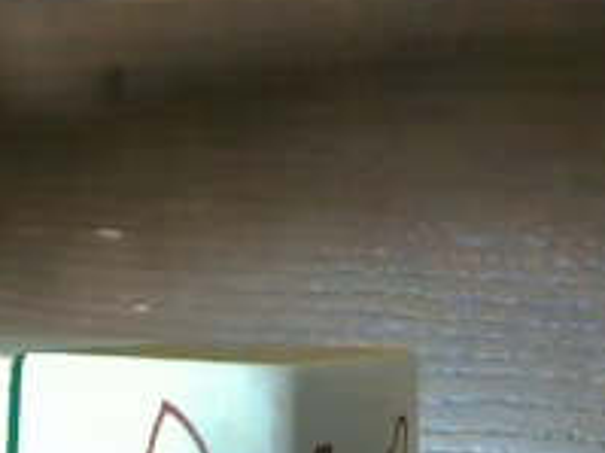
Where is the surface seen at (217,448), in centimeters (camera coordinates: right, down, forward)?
(-0.7, 1.9, 8.6)

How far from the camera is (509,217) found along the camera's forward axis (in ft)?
0.628

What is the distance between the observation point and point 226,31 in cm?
21.3

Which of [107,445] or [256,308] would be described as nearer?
[107,445]

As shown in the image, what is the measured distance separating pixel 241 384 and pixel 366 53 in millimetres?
128

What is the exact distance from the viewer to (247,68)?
0.211 meters

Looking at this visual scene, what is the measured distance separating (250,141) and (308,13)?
29 mm

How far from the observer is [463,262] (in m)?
0.194

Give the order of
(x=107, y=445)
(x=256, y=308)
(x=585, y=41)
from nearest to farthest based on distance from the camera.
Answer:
(x=107, y=445)
(x=585, y=41)
(x=256, y=308)

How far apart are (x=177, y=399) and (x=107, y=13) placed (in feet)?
0.502

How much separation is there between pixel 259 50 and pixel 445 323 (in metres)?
0.070

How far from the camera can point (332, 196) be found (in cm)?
20.4

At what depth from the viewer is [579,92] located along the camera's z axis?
0.614 ft

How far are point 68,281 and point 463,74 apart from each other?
98 millimetres

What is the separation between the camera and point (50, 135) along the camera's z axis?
0.747ft

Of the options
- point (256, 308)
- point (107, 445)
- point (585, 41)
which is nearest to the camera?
point (107, 445)

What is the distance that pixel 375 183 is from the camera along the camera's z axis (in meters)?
0.201

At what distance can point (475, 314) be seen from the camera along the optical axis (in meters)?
0.193

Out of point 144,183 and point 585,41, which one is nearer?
point 585,41

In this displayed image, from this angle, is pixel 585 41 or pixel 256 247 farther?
pixel 256 247

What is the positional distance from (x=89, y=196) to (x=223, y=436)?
146mm

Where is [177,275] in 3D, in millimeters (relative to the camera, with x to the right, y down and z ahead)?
(-26, 10, 216)

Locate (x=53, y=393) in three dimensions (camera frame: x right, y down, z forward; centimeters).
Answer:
(-2.2, 1.5, 9.3)
